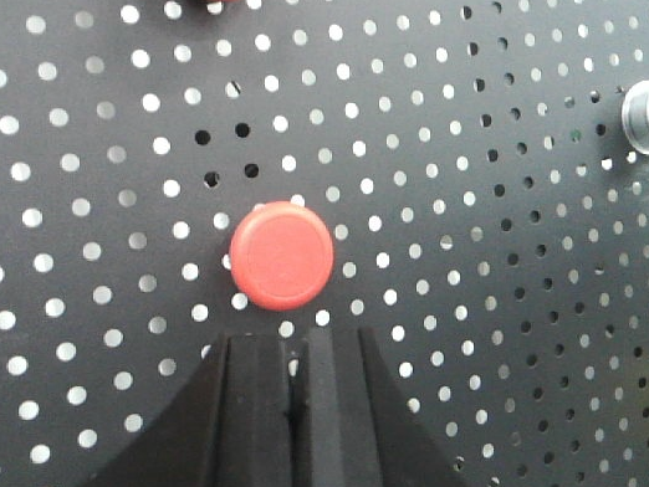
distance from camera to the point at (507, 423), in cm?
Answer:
27.2 cm
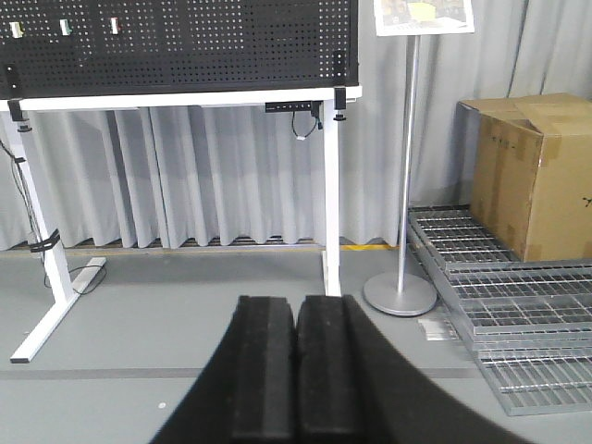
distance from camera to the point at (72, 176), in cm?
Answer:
216.3 cm
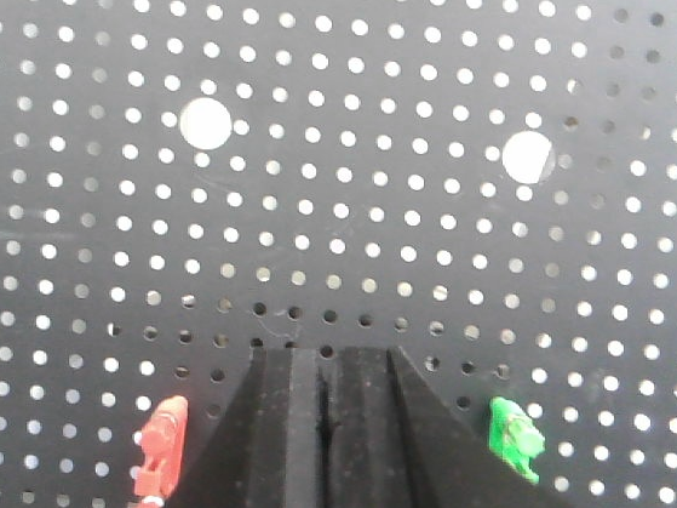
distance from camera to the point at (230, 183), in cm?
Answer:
26.6 cm
